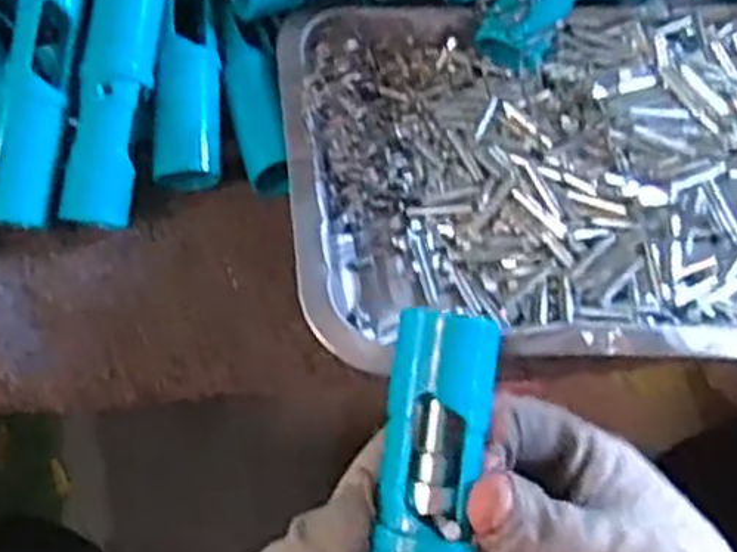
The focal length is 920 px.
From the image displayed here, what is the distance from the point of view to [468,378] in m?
0.273

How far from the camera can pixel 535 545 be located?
0.893 ft

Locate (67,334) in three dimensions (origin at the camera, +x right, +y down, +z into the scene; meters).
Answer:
(-0.128, 0.025, 0.377)

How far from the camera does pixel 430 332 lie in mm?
273

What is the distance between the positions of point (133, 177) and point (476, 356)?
0.578 feet

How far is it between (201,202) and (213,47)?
7.0 cm

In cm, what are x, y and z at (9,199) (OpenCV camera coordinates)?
(-14.9, -3.1, 36.1)

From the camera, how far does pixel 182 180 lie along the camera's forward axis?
1.283 feet

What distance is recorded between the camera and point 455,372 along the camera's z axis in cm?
27.2

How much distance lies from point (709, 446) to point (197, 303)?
377mm

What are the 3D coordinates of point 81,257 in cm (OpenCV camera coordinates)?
(-12.3, -0.8, 37.9)

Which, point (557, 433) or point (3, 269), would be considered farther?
point (3, 269)

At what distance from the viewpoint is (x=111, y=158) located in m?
0.371

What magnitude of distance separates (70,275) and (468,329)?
187 millimetres

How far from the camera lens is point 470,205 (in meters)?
0.402

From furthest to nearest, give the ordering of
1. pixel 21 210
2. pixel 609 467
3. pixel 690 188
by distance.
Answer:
1. pixel 690 188
2. pixel 21 210
3. pixel 609 467

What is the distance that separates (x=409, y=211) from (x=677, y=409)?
0.693 meters

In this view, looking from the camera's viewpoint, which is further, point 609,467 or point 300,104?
point 300,104

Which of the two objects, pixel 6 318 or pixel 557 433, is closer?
pixel 557 433

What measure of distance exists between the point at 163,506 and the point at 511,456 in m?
0.711

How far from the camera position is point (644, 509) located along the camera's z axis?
304 mm

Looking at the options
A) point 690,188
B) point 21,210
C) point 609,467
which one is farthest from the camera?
point 690,188

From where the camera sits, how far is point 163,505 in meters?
0.947
